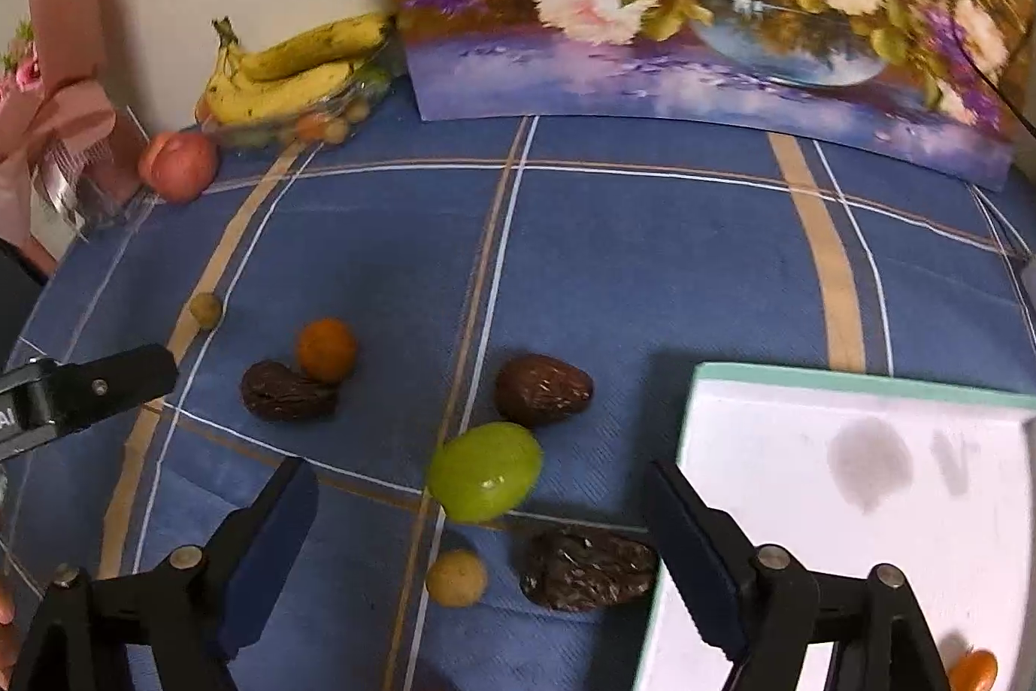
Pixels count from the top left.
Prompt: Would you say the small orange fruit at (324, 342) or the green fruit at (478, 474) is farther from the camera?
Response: small orange fruit

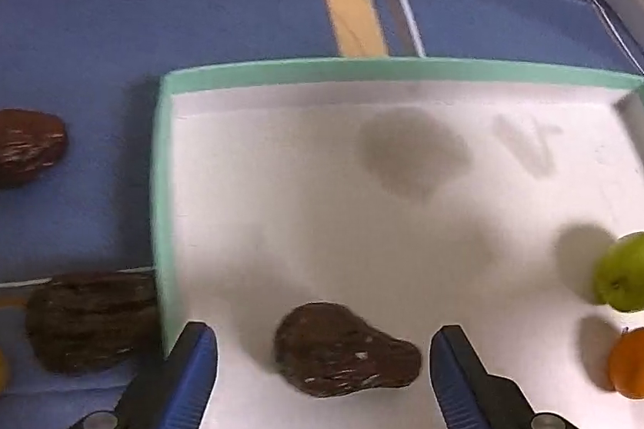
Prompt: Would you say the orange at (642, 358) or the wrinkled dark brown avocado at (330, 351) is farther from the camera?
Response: orange

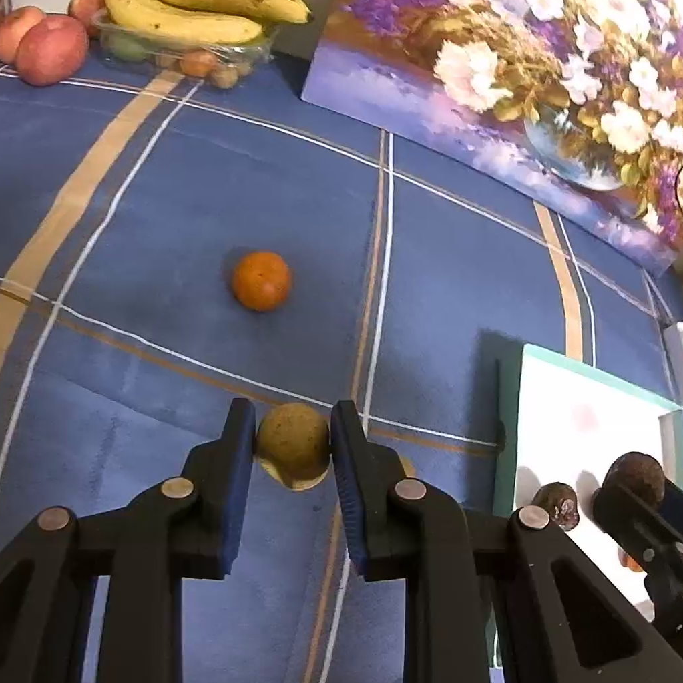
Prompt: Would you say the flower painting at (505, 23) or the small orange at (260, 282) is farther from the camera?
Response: flower painting

